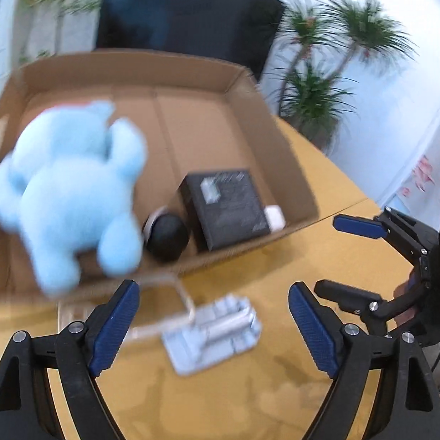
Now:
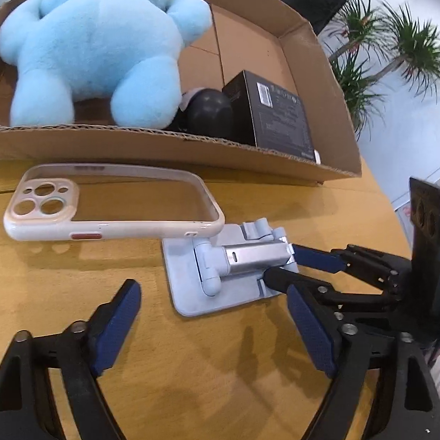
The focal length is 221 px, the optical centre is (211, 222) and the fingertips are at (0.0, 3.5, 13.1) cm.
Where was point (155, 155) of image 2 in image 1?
[140, 277]
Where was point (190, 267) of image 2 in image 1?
[181, 345]
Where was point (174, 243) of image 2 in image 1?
[168, 331]
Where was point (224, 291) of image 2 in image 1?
[207, 356]
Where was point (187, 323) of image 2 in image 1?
[186, 381]
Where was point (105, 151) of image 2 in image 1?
[107, 287]
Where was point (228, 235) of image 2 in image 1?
[203, 315]
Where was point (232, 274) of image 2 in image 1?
[210, 343]
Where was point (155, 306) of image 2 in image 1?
[164, 373]
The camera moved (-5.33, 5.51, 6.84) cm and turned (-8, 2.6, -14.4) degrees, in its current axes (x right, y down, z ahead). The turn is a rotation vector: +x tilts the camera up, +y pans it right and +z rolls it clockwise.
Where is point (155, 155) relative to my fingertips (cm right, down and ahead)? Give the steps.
Match in image 1: (140, 277)
Lens distortion: too large to triangulate
Estimated depth ~ 14.7 cm
Right of the camera ~ -3.9 cm
Down from the camera ~ -4.7 cm
Offset = (right, down, depth) - fingertips = (-3.9, -4.7, 14.7) - (0.0, 3.5, 13.1) = (-3.9, -8.2, 1.6) cm
Is that point where the fingertips would close? no
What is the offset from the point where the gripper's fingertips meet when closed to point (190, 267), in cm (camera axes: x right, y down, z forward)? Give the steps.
Match in image 1: (181, 345)
Lens distortion: too large to triangulate
Estimated depth ~ 14.1 cm
Right of the camera = (x - centre x) * depth / focal length = (190 - 211) * 14.1 / 221 = -1.3 cm
Down from the camera = (y - centre y) * depth / focal length = (267 - 222) * 14.1 / 221 = 2.9 cm
Offset = (right, down, depth) - fingertips = (-1.3, 2.9, 14.1) - (0.0, 3.5, 13.1) = (-1.3, -0.6, 1.0) cm
Is that point where the fingertips would close? maybe
